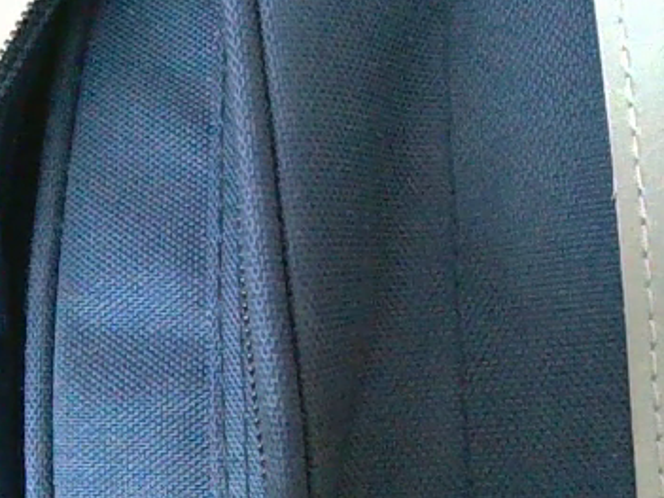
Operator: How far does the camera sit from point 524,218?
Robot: 0.114 m
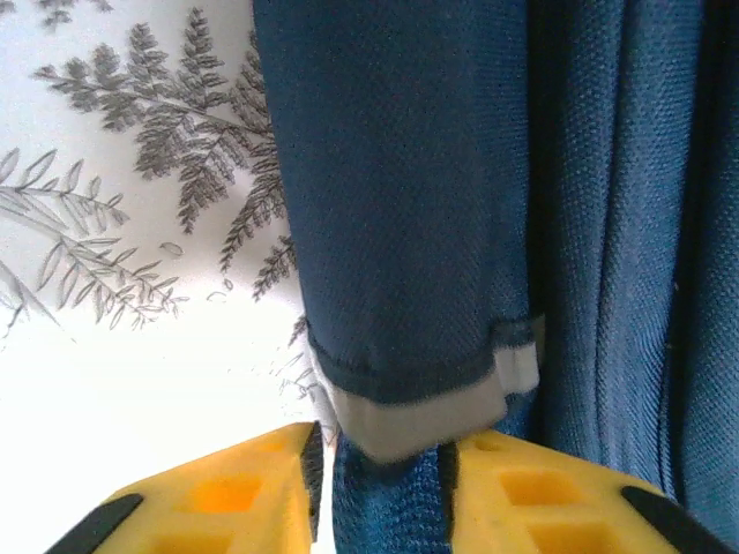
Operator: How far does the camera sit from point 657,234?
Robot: 0.101 m
